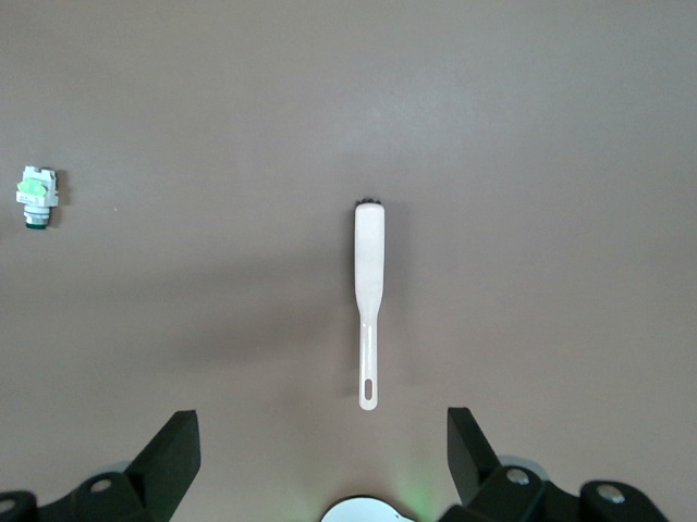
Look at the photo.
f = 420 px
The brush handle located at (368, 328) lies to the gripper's right.
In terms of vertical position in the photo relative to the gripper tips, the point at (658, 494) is further down.
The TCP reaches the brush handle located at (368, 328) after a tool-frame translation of 0.039 m to the right, 0.080 m down and 0.413 m forward.
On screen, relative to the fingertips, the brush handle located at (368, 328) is higher.
